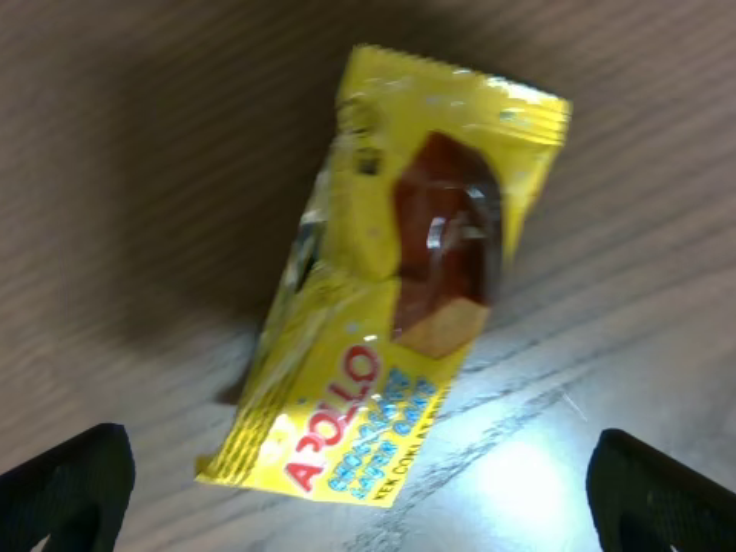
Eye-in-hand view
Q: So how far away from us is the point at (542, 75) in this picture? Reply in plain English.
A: The z-distance from the camera to the point at (542, 75) is 12.6 cm.
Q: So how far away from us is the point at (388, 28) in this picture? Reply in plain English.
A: The z-distance from the camera to the point at (388, 28) is 12.3 cm.
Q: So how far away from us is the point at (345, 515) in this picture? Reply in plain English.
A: The z-distance from the camera to the point at (345, 515) is 14.5 cm.
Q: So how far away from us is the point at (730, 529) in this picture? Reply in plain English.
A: The z-distance from the camera to the point at (730, 529) is 6.1 cm.
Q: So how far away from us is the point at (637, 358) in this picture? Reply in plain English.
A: The z-distance from the camera to the point at (637, 358) is 13.8 cm.
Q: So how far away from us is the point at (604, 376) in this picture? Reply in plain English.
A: The z-distance from the camera to the point at (604, 376) is 13.9 cm.
